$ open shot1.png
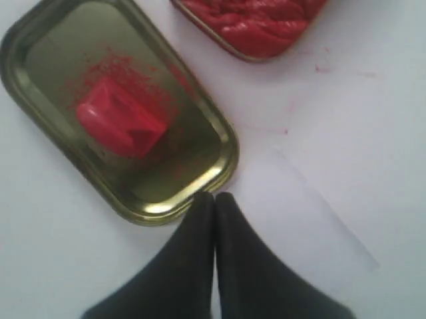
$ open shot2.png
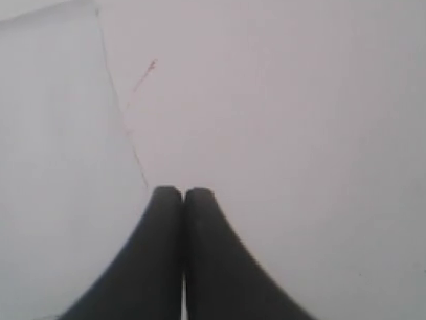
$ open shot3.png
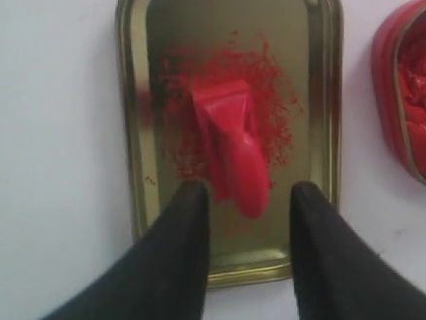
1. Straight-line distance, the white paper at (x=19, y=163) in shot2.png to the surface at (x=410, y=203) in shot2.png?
18.8 cm
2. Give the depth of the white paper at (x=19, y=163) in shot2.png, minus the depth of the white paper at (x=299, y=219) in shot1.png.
3.8 cm
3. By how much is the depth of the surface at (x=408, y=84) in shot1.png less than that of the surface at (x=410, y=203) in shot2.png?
6.2 cm
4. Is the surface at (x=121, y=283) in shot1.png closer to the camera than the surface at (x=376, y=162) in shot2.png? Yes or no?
Yes
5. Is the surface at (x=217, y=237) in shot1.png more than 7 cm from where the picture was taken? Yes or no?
Yes
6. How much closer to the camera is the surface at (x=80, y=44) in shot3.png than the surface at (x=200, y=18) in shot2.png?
5.7 cm
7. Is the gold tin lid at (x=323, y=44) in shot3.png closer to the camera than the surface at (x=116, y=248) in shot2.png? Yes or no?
Yes
